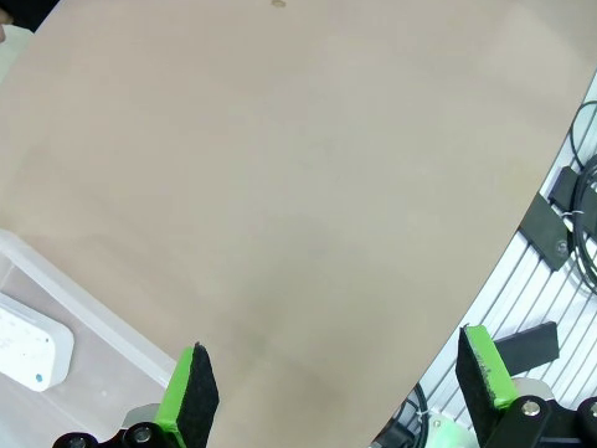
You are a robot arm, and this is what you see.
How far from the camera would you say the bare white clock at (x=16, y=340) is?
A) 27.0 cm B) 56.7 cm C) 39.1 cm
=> C
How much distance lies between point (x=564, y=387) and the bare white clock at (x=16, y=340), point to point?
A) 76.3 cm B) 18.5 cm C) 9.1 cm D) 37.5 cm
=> A
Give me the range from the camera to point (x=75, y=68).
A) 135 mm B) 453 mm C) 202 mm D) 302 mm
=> B
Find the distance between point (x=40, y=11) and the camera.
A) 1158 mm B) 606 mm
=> B
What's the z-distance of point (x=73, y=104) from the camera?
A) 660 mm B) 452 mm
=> B
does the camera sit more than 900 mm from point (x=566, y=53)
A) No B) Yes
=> A
